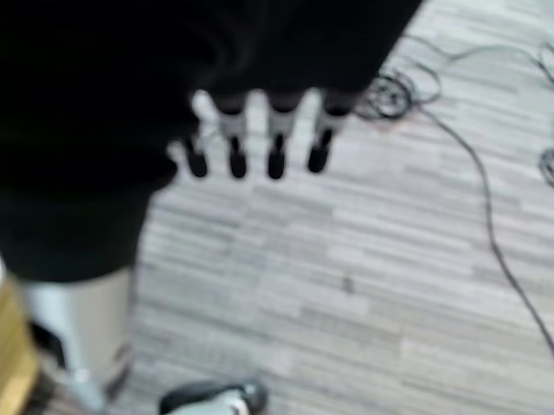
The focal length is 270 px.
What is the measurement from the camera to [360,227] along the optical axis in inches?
26.05

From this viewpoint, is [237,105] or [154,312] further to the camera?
[154,312]

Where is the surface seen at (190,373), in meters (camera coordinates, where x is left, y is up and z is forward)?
(0.142, -0.292, 0.519)

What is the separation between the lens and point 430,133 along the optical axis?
0.804 m

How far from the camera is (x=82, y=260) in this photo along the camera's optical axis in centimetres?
6.7

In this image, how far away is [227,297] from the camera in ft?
1.911

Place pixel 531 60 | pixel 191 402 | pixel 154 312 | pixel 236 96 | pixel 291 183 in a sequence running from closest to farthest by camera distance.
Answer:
pixel 236 96 → pixel 191 402 → pixel 154 312 → pixel 291 183 → pixel 531 60

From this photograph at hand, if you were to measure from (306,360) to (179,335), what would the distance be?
25.7cm

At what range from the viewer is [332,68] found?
0.082m

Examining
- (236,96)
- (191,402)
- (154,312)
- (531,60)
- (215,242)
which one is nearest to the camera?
(236,96)

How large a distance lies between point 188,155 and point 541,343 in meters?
0.799

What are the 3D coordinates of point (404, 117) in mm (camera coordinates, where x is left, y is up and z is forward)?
(-423, 313, 832)

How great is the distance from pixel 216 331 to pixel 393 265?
414mm

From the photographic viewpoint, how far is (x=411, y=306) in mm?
584

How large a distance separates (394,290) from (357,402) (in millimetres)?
235

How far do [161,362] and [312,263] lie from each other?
36.6 cm

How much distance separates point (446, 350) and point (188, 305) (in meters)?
0.532

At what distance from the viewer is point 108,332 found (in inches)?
3.35

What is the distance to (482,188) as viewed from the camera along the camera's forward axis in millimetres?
722

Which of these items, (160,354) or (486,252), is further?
(486,252)

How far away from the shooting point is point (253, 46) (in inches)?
2.58

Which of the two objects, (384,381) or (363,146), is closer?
(384,381)

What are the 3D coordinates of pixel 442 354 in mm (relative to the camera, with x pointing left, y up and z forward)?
(-354, -268, 546)
